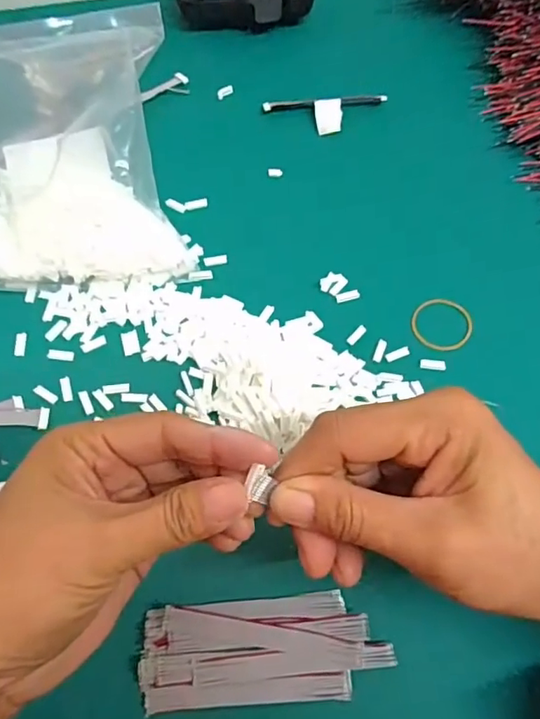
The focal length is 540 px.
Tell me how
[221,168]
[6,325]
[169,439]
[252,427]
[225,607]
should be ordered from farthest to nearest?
[221,168] → [6,325] → [252,427] → [225,607] → [169,439]

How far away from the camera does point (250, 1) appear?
41.4 centimetres

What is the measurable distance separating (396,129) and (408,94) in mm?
31

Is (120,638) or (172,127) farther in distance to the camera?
(172,127)

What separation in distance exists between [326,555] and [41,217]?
25.3 cm

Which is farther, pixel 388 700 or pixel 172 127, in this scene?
pixel 172 127

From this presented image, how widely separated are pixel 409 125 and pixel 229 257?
0.17m

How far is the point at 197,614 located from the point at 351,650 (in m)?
0.07

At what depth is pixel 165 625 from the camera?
0.779 feet

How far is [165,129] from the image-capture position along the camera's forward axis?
385 millimetres

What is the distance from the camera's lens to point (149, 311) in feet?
1.04

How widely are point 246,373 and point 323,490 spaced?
11.2 centimetres

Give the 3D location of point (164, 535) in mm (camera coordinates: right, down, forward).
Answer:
(-36, 60, 187)

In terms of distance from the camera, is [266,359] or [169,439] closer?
[169,439]

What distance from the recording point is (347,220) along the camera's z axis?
36.0 cm

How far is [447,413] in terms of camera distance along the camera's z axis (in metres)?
0.18

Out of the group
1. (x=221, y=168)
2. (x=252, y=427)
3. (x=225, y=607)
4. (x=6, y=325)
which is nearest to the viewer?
(x=225, y=607)

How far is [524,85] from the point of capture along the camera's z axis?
1.267 ft

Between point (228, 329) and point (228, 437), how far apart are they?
0.393 ft

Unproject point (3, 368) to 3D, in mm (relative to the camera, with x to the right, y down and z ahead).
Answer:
(-147, 5, 300)

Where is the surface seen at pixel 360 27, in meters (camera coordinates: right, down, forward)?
(0.072, -0.262, 0.428)

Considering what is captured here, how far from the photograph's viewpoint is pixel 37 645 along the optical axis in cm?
16.7

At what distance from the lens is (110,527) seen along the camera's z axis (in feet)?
0.59
